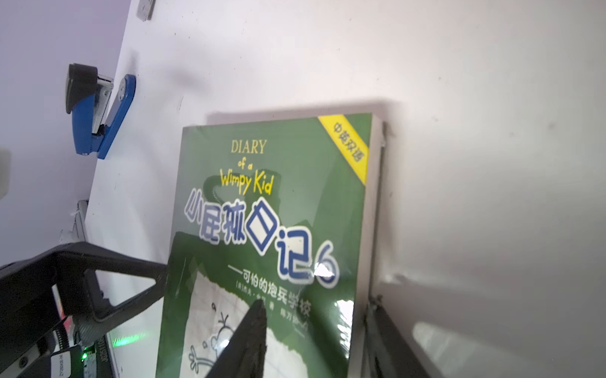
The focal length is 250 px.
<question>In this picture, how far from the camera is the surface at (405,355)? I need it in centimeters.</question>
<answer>About 6.9 centimeters from the camera.</answer>
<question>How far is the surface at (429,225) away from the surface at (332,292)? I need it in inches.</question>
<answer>1.6 inches or so.</answer>
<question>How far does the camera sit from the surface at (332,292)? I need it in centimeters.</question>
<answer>Estimated at 9.5 centimeters.</answer>
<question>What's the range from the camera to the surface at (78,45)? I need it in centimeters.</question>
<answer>42.1 centimeters, roughly.</answer>
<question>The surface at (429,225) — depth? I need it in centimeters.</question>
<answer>The depth is 8.2 centimeters.</answer>
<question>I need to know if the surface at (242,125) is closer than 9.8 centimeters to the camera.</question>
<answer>no</answer>
